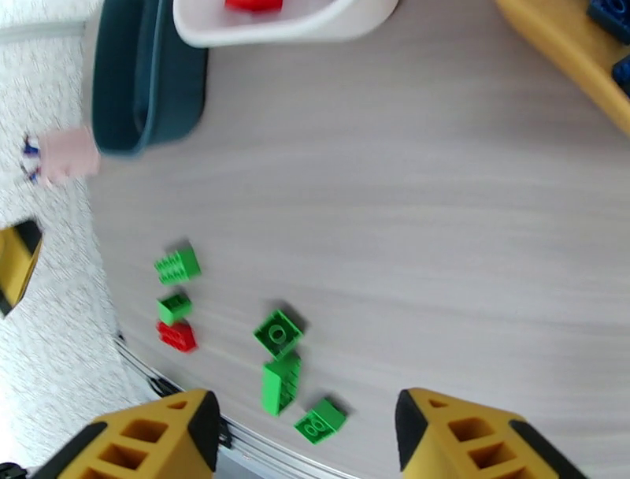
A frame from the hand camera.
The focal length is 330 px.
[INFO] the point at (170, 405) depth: 0.08 meters
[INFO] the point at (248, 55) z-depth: 0.23 meters
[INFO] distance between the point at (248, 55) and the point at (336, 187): 0.13 meters
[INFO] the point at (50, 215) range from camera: 0.51 meters
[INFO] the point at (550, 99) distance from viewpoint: 0.13 meters
